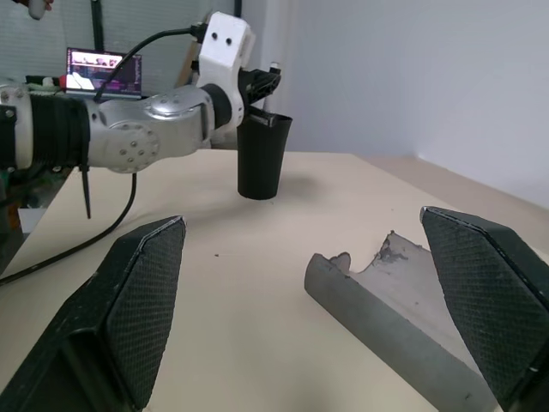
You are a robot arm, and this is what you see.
Measured from the camera, pixel [266, 219] is 42.5cm away.
The segment joining pixel [419, 371] and pixel [255, 154] has a length of 32.1cm.
The z-distance from the camera to pixel [419, 371] is 20.7cm.
Of pixel [221, 47] and pixel [481, 319], the one farther from the camera is pixel [221, 47].
